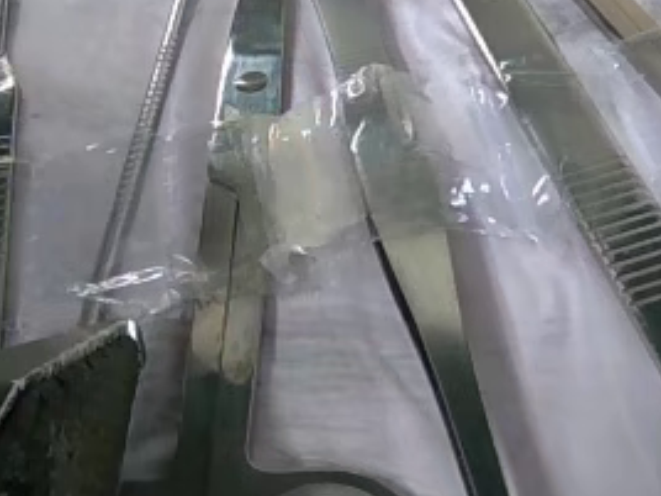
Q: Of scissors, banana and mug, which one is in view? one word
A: scissors
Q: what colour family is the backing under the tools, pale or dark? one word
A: pale
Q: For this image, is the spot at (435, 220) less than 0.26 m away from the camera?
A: yes
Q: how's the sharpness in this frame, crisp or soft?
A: soft and slightly blurry
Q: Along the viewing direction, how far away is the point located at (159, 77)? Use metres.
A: 0.136 m
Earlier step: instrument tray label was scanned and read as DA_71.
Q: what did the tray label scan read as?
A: DA_71
